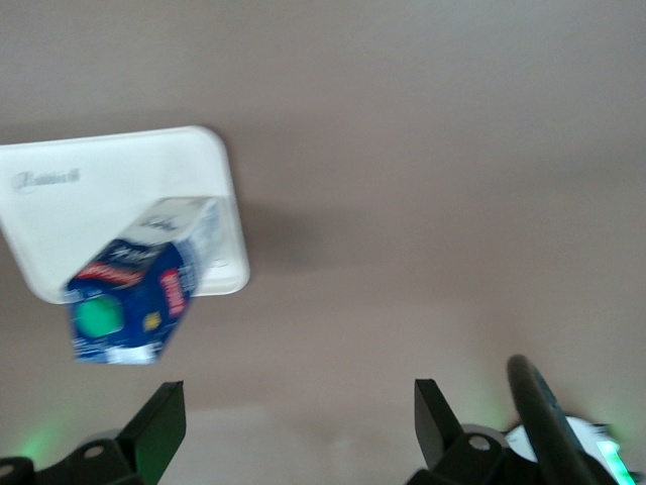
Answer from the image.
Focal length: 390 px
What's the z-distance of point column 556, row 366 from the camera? Roughly 56.8 cm.
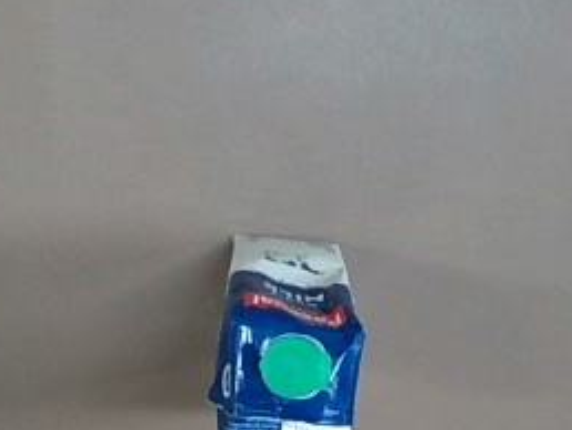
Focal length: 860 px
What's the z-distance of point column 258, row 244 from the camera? Roughly 57.9 cm.
